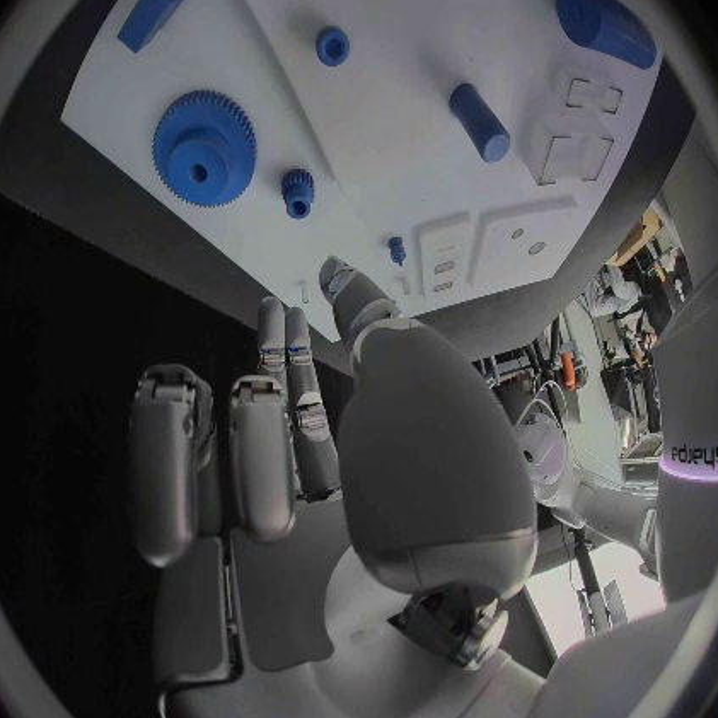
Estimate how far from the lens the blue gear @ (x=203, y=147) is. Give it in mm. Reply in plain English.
The camera is 78 mm from the blue gear @ (x=203, y=147).

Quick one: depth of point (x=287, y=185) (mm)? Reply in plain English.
It's roughly 124 mm from the lens.

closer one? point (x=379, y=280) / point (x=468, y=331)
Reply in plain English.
The closer one is point (x=379, y=280).

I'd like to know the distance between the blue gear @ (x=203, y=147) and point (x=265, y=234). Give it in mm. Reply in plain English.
Roughly 86 mm.

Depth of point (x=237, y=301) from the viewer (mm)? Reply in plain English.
Looks like 239 mm.

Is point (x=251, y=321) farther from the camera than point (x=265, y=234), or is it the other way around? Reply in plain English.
Point (x=251, y=321) is the farther one.

